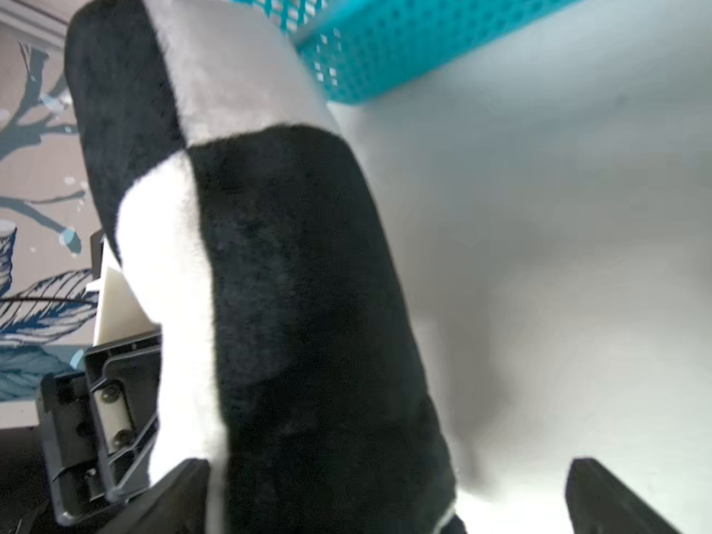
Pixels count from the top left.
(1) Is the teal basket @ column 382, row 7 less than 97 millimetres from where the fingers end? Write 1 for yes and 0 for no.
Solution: 0
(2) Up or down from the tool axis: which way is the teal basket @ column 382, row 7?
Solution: up
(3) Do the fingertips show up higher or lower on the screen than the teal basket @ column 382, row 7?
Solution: lower
